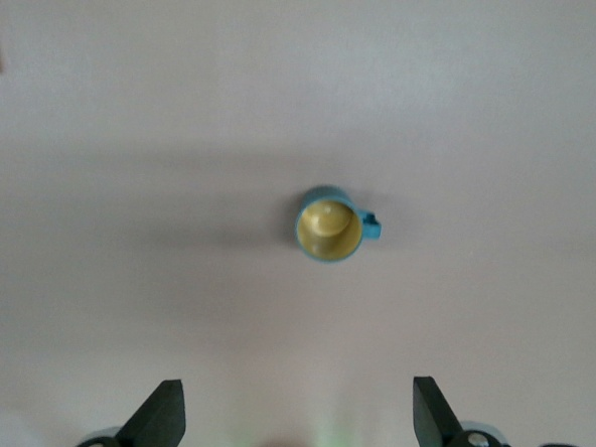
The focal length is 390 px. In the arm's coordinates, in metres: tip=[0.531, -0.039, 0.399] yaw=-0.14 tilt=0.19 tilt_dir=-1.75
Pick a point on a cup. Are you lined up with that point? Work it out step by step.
Cup: at (332, 227)
Going straight down, the gripper lands at: (315, 205)
Offset right in the image: about 0.023 m
Offset up in the image: about -0.036 m
Image right, in the arm's axes = (cos(yaw), sin(yaw)) = (cos(-0.14), sin(-0.14)) = (0.990, -0.140)
Image up, in the arm's axes = (-sin(yaw), cos(yaw)) = (0.140, 0.990)
Move = offset right * image right + offset up * image up = 0.023 * (0.990, -0.140) + (-0.036) * (0.140, 0.990) = (0.018, -0.039) m
Target = tip + move = (0.531, -0.039) + (0.018, -0.039) = (0.549, -0.078) m
Length of the move = sqrt(0.018^2 + (-0.039)^2) = 0.043 m
Lined up (within 0.02 m)? 0.043 >= 0.02, so no
